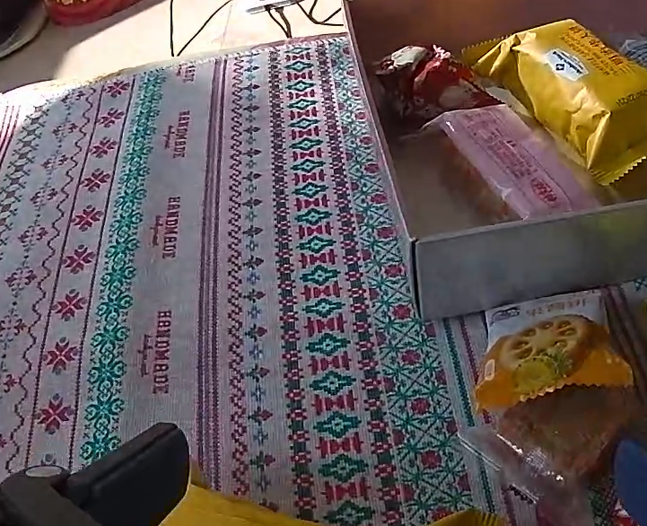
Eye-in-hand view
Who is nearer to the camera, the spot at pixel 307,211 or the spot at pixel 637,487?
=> the spot at pixel 637,487
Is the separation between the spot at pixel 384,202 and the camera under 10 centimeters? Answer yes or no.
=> no
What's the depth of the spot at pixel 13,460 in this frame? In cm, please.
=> approx. 24.1 centimeters
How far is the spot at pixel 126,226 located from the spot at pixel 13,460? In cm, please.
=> approx. 12.3 centimeters
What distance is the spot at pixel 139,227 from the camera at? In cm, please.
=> approx. 31.2 centimeters
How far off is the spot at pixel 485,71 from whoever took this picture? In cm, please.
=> approx. 31.7 centimeters
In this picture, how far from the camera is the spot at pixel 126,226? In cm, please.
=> approx. 31.3 centimeters
